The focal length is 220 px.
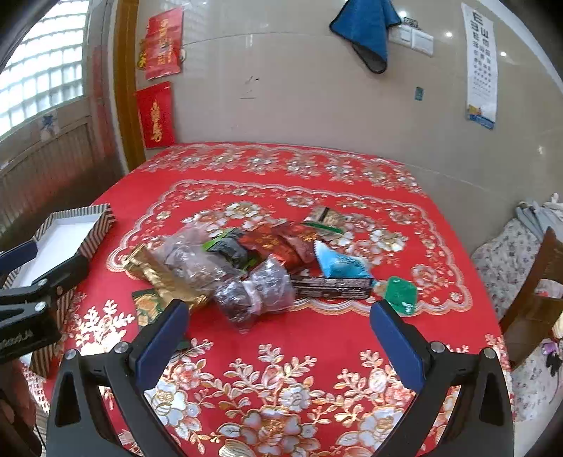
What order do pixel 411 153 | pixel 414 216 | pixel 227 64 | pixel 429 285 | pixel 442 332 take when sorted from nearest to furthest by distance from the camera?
pixel 442 332, pixel 429 285, pixel 414 216, pixel 227 64, pixel 411 153

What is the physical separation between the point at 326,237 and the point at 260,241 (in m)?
0.110

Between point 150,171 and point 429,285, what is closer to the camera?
point 429,285

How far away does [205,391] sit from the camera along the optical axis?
0.499ft

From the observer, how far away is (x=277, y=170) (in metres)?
0.501

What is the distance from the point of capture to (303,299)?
0.239 metres

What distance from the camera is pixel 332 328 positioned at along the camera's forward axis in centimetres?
21.1

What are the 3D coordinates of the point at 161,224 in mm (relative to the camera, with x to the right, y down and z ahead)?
(-199, -22, 328)

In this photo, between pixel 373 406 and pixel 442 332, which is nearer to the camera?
pixel 373 406

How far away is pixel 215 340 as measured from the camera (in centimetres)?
19.5

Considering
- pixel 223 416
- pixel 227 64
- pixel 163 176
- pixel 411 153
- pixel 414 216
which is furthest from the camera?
pixel 411 153

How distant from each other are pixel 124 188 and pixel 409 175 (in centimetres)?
78.6

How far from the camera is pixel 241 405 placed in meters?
0.146

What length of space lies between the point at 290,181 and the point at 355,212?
160 millimetres

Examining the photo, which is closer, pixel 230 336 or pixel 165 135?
pixel 230 336

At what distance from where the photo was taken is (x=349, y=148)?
2.146ft

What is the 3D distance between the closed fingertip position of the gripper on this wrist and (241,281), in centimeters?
8.4

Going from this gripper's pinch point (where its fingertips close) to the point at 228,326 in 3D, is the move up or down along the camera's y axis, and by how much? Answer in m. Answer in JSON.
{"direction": "down", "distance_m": 0.057}

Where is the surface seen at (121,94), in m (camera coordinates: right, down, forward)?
(-0.576, -0.524, 0.504)

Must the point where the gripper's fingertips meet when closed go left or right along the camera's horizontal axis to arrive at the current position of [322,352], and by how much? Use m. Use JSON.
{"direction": "right", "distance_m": 0.042}

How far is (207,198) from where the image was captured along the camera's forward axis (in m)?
0.394

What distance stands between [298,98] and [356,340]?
0.659 m

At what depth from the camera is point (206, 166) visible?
1.681 ft

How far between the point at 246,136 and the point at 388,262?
0.605 m

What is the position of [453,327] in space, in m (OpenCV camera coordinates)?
(0.227, 0.117, 0.195)

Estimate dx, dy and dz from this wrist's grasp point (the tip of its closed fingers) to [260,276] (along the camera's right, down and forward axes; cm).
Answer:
(-1.8, 0.1, 7.6)

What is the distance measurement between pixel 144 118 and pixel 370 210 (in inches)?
33.81
